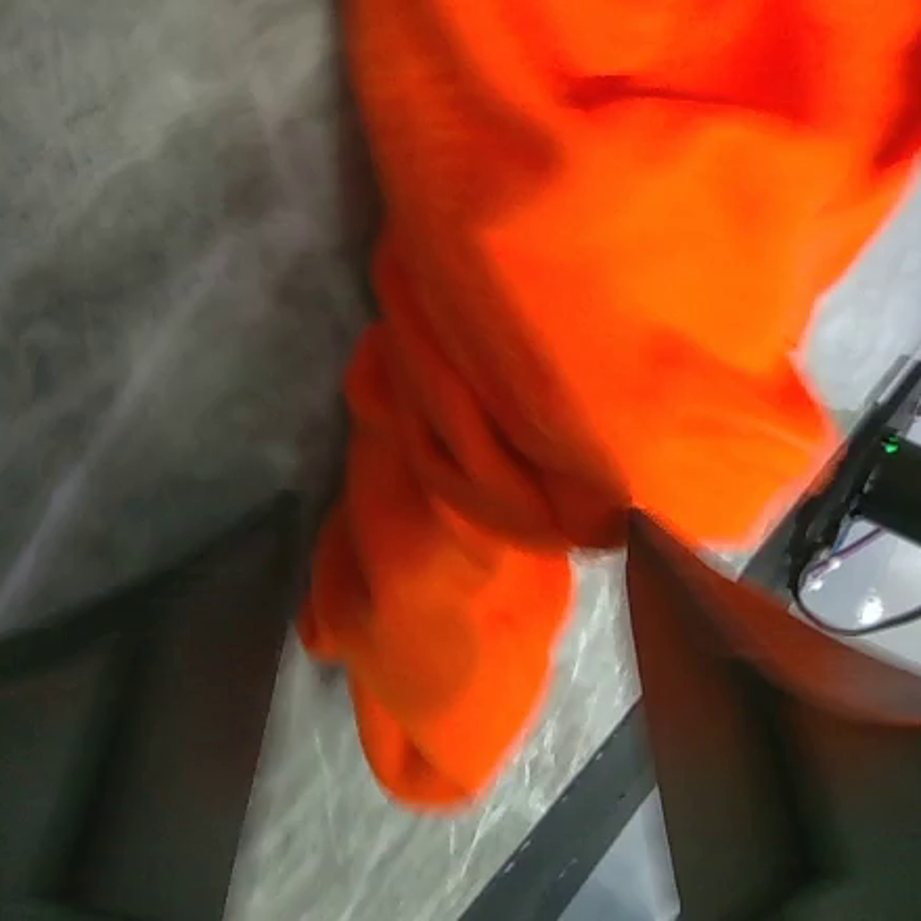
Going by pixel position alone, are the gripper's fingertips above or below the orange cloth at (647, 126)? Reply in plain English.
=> In the image, the gripper's fingertips are below the orange cloth at (647, 126).
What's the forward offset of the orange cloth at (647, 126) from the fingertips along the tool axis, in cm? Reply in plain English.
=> The forward distance from the fingertips along the tool axis to the orange cloth is 2.7 cm.
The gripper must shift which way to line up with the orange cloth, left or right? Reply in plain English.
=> In this image, the orange cloth sits on the gripper's right.
